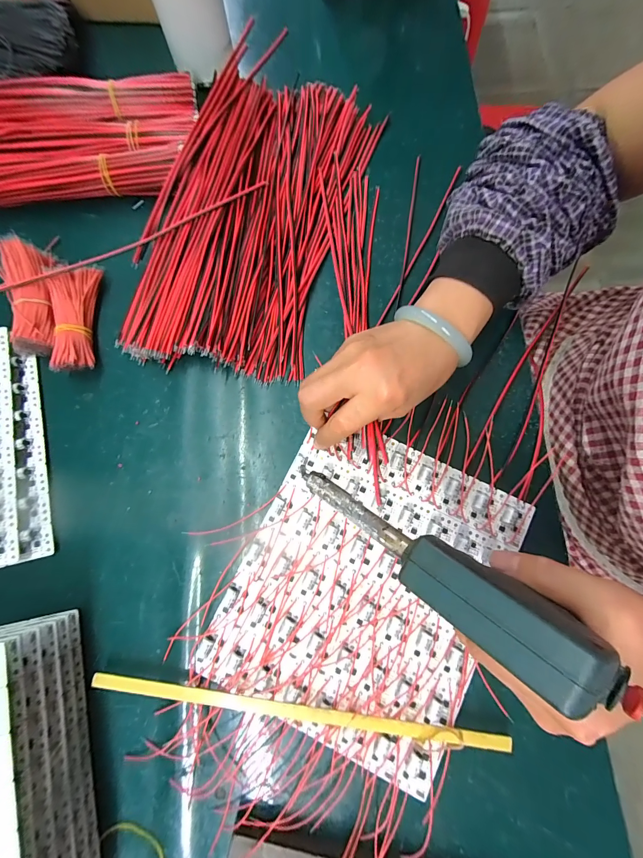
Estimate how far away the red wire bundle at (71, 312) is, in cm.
30.6
